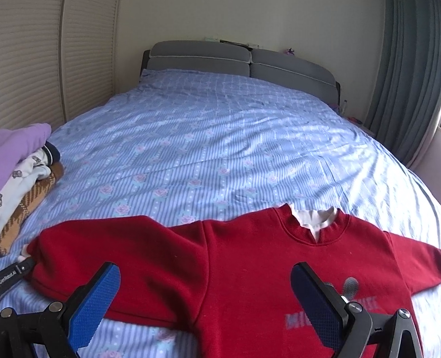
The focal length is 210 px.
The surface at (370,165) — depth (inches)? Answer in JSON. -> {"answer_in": 25}
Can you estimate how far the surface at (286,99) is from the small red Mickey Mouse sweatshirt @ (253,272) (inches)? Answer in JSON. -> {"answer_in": 51}
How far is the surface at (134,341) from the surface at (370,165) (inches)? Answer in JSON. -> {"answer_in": 33}
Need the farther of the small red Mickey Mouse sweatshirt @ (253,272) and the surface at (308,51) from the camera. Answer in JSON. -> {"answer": "surface at (308,51)"}
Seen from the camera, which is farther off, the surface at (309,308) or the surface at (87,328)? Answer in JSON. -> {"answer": "surface at (309,308)"}
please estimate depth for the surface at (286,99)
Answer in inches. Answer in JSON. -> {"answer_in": 50}
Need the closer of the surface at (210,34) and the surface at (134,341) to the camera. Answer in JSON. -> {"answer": "surface at (134,341)"}
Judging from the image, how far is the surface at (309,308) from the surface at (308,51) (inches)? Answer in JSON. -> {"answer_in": 93}
